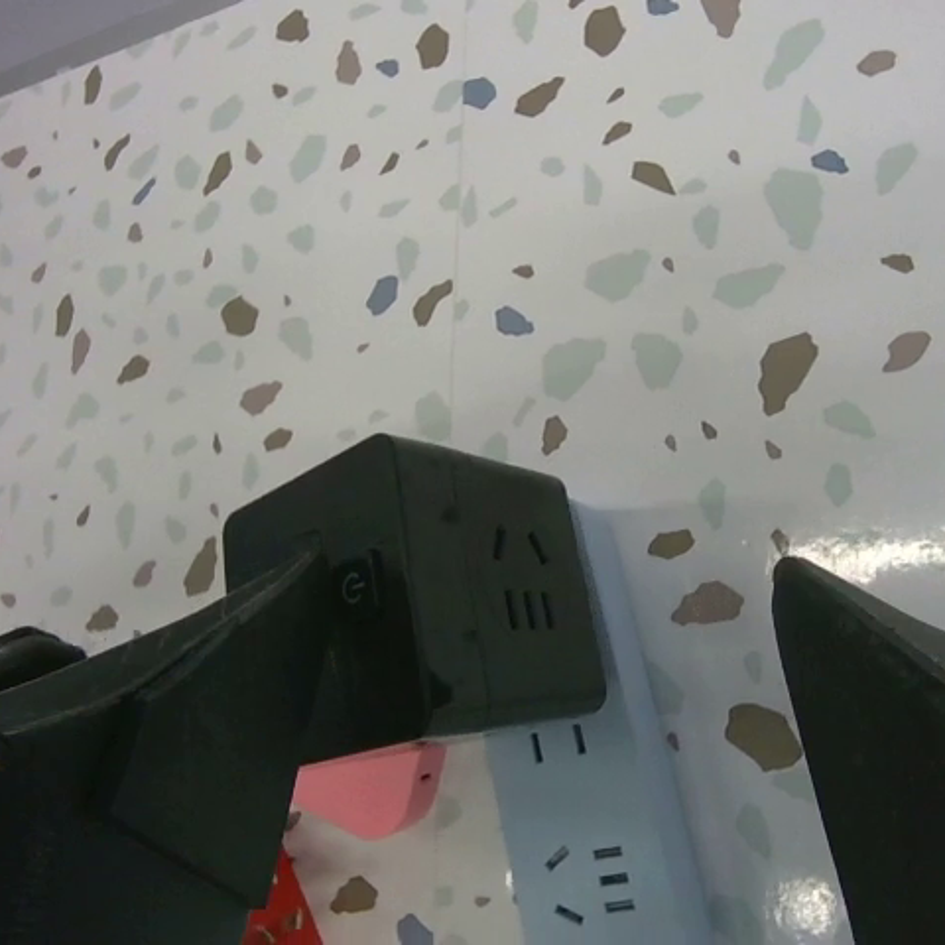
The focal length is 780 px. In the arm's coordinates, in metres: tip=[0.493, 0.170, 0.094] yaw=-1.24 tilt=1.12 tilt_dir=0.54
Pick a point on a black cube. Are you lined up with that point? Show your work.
Black cube: at (447, 581)
Going straight down, the gripper lands at: (673, 598)
Error right in the image ≈ -0.019 m
Error up in the image ≈ -0.001 m
Image right, in the arm's axes = (cos(yaw), sin(yaw)) = (cos(-1.24), sin(-1.24)) = (0.325, -0.946)
Image up, in the arm's axes = (-sin(yaw), cos(yaw)) = (0.946, 0.325)
Move = error right × image right + error up × image up = -0.019 × (0.325, -0.946) + (-0.001) × (0.946, 0.325) = (-0.007, 0.018) m
Goal = tip + move = (0.493, 0.170) + (-0.007, 0.018) = (0.486, 0.188) m
Length of the move = √((-0.007)² + 0.018²) = 0.019 m
Lined up (within 0.02 m)? 0.019 < 0.02, so yes
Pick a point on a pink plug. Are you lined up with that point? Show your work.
Pink plug: at (359, 798)
Going straight down, the gripper lands at: (673, 598)
Error right in the image ≈ -0.098 m
Error up in the image ≈ -0.060 m
Image right, in the arm's axes = (cos(yaw), sin(yaw)) = (cos(-1.24), sin(-1.24)) = (0.325, -0.946)
Image up, in the arm's axes = (-sin(yaw), cos(yaw)) = (0.946, 0.325)
Move = error right × image right + error up × image up = -0.098 × (0.325, -0.946) + (-0.060) × (0.946, 0.325) = (-0.089, 0.073) m
Goal = tip + move = (0.493, 0.170) + (-0.089, 0.073) = (0.404, 0.243) m
Length of the move = √((-0.089)² + 0.073²) = 0.115 m
Lined up (within 0.02 m)? 0.115 ≥ 0.02, so no
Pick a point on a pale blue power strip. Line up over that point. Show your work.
Pale blue power strip: at (615, 837)
Going straight down, the gripper lands at: (673, 598)
Error right in the image ≈ -0.010 m
Error up in the image ≈ -0.061 m
Image right, in the arm's axes = (cos(yaw), sin(yaw)) = (cos(-1.24), sin(-1.24)) = (0.325, -0.946)
Image up, in the arm's axes = (-sin(yaw), cos(yaw)) = (0.946, 0.325)
Move = error right × image right + error up × image up = -0.010 × (0.325, -0.946) + (-0.061) × (0.946, 0.325) = (-0.061, -0.010) m
Goal = tip + move = (0.493, 0.170) + (-0.061, -0.010) = (0.432, 0.160) m
Length of the move = √((-0.061)² + (-0.010)²) = 0.062 m
Lined up already (within 0.02 m)? 0.062 ≥ 0.02, so no
